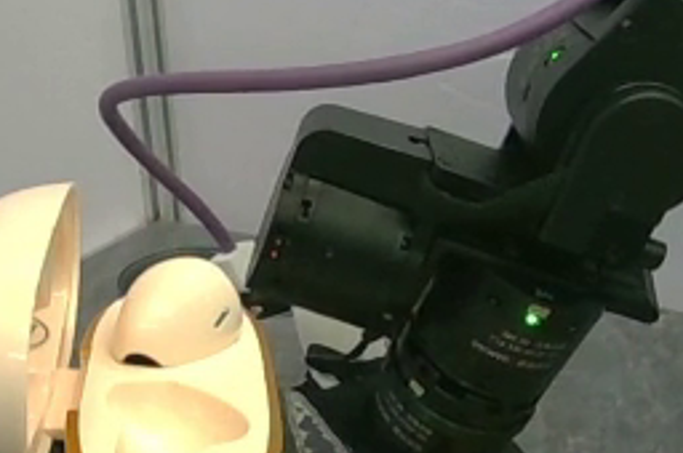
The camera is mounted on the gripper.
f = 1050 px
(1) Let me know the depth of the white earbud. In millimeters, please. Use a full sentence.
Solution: In camera coordinates, the white earbud has a depth of 125 mm.
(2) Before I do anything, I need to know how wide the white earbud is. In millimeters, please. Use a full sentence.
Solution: For the white earbud, the width is 15 mm.
